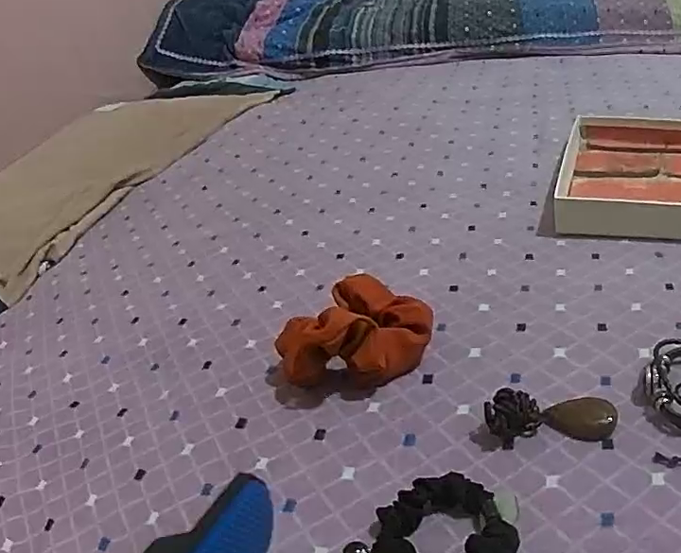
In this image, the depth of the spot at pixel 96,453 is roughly 35.3cm.
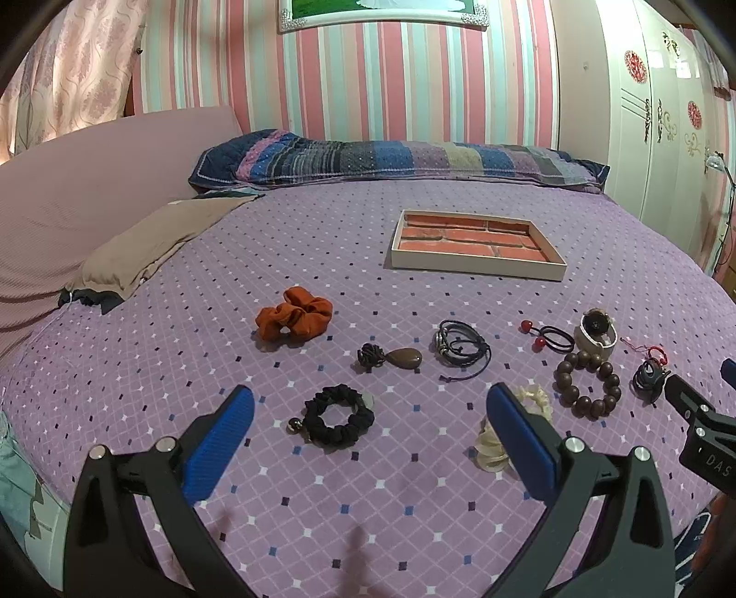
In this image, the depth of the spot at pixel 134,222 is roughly 81.1cm.
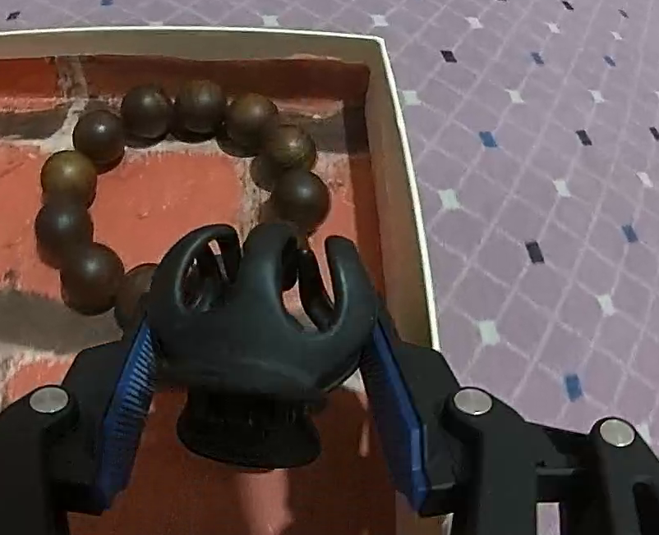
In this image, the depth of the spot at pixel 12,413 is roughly 6.7cm.
